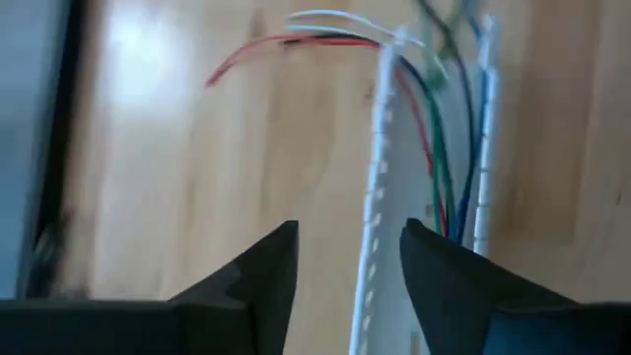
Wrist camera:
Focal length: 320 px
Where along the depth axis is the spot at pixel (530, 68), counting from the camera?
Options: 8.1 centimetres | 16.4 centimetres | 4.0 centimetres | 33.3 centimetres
16.4 centimetres
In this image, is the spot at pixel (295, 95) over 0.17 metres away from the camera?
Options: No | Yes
Yes
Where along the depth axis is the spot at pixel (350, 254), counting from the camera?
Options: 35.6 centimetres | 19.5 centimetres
19.5 centimetres
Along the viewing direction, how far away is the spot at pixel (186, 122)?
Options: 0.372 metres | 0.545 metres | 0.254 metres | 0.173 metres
0.254 metres
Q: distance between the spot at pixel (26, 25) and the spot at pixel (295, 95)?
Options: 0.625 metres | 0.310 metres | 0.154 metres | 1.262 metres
0.310 metres
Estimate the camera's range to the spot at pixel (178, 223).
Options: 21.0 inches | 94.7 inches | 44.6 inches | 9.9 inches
9.9 inches
